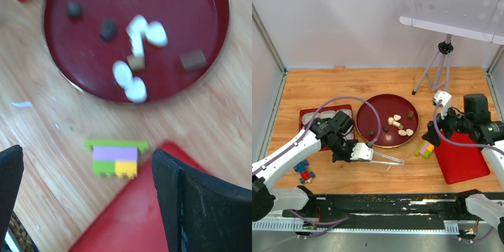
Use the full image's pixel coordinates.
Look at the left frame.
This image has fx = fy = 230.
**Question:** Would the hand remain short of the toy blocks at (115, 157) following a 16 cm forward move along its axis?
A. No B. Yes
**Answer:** A

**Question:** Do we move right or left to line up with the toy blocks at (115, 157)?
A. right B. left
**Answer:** A

